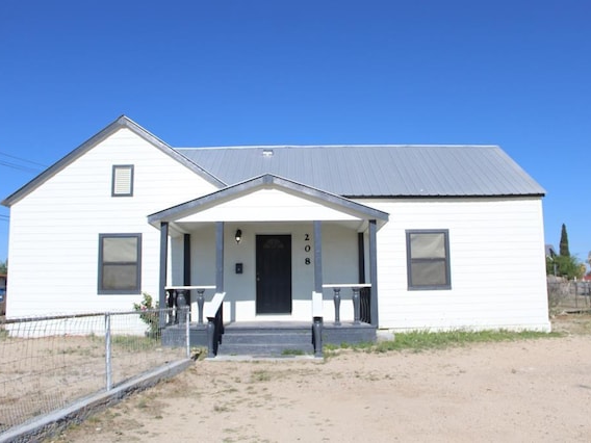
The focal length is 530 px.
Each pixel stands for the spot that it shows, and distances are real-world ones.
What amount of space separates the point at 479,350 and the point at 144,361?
21.3 feet

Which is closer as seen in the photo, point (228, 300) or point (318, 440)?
point (318, 440)

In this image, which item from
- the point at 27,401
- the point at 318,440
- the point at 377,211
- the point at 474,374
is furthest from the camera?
the point at 377,211

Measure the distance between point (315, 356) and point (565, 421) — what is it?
5.16 metres

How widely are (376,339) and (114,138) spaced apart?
8094 millimetres

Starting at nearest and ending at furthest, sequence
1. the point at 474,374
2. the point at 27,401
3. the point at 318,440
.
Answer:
1. the point at 318,440
2. the point at 27,401
3. the point at 474,374

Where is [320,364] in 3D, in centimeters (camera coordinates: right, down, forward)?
(46, 256, 948)

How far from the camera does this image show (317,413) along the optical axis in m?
6.20

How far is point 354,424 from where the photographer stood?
18.6 feet

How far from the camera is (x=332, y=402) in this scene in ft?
22.0

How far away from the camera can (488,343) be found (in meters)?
11.5

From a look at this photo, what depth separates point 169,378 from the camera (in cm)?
810

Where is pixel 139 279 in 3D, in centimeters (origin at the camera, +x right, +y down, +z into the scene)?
(-380, 141, 1301)

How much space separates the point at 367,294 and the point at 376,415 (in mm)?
5983

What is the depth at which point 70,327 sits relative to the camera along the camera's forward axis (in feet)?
42.5

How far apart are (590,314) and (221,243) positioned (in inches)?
568

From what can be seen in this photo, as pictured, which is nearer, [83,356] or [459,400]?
[459,400]

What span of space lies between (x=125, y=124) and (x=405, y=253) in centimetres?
769

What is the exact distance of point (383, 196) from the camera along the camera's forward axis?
13158 mm

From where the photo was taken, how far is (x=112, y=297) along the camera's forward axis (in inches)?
511

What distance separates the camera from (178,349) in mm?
9774

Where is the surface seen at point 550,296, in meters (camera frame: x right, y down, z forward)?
(10.74, 3.17, 22.08)
